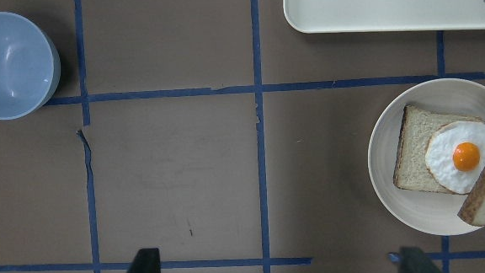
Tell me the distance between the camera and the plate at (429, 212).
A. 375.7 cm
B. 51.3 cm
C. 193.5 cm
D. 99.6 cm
B. 51.3 cm
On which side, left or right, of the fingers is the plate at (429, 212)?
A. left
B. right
B. right
